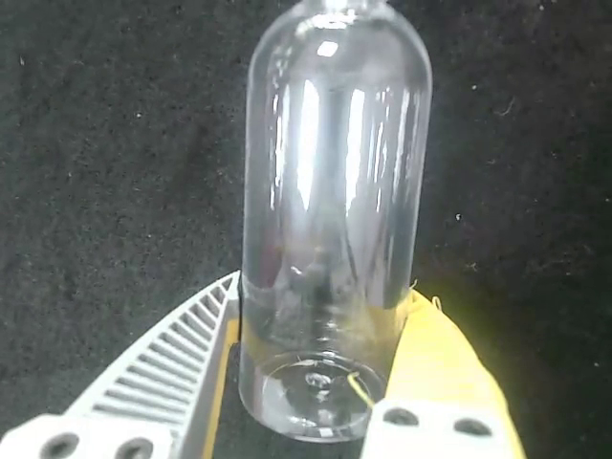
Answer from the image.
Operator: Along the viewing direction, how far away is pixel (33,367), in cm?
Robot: 15 cm
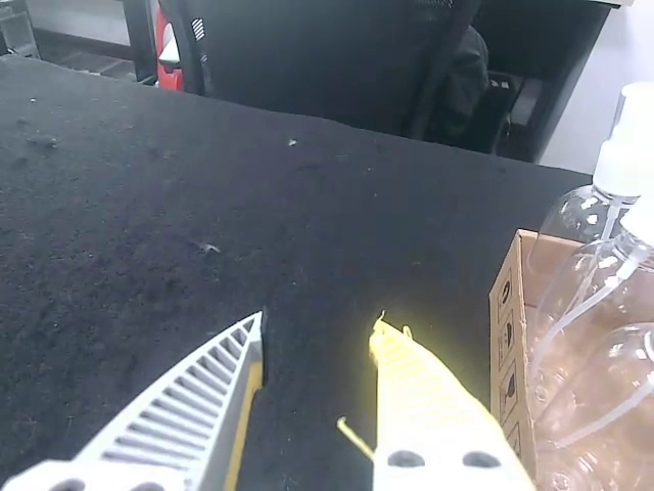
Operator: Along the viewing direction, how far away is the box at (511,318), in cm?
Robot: 24 cm
